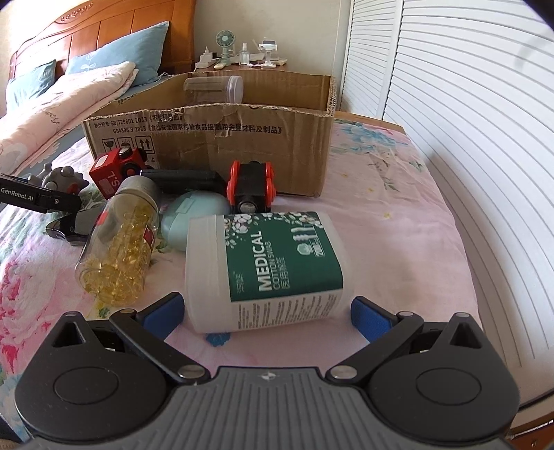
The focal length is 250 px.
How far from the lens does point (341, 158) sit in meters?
0.282

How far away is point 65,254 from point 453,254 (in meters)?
0.330

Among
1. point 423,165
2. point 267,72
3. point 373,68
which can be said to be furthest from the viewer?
point 373,68

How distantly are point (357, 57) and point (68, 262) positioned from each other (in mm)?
1299

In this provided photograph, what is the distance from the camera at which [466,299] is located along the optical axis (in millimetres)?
146

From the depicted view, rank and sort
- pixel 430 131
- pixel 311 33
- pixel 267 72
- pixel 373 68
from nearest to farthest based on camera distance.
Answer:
pixel 267 72, pixel 430 131, pixel 373 68, pixel 311 33

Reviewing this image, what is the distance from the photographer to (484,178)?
282mm

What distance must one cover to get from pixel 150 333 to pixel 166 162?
0.186 m

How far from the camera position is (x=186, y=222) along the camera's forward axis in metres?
0.171

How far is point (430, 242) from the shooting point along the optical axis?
183 mm

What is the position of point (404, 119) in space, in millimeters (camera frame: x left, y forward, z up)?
(-348, 540, 300)

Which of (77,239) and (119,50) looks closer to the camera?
(77,239)

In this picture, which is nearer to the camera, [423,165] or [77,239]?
[77,239]

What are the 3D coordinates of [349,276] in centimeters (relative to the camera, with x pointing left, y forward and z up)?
(-4.0, 12.2, -1.9)

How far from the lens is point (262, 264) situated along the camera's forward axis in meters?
0.121

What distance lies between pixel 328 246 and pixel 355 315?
4.1cm

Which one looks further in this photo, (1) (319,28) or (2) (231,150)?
(1) (319,28)

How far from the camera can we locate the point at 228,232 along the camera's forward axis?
0.135 m

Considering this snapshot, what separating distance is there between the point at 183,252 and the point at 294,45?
148.5 centimetres

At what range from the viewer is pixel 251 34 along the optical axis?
111.1cm

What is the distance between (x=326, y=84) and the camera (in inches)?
13.49

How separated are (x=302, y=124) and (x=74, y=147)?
39.6 cm

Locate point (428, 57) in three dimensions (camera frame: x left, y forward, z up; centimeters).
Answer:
(-35.1, 37.6, 39.1)
